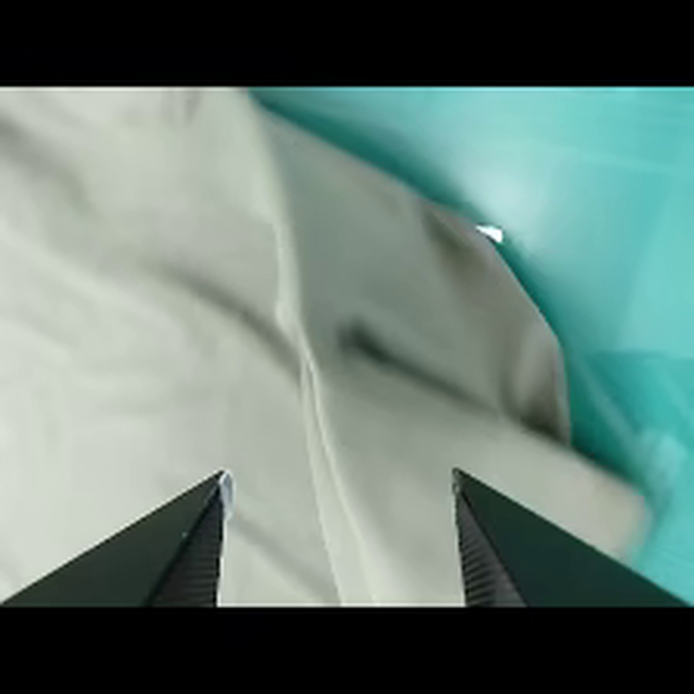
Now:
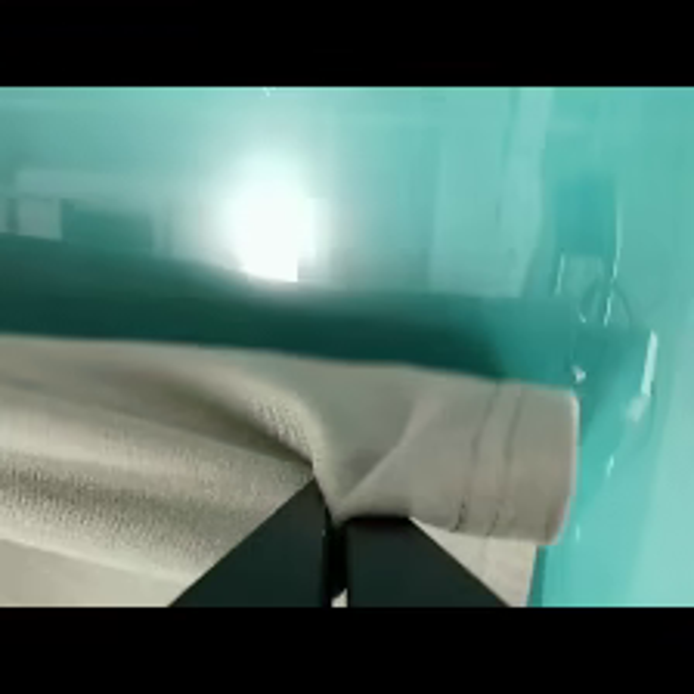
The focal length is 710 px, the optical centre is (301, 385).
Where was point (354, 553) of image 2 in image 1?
on the gripper
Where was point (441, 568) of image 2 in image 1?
on the gripper
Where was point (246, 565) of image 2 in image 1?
on the gripper
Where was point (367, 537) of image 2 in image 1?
on the gripper
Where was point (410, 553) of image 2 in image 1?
on the gripper
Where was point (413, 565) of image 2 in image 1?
on the gripper
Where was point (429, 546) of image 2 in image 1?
on the gripper
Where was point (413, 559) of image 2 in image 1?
on the gripper
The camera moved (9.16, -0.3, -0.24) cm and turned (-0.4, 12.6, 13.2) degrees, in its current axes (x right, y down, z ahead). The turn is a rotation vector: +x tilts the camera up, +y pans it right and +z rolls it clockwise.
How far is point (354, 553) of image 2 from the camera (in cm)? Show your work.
Match in image 1: it moves with the camera, so can't triangulate
Depth: about 12.5 cm
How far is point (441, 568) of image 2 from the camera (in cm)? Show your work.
Match in image 1: it moves with the camera, so can't triangulate
Depth: about 11.5 cm
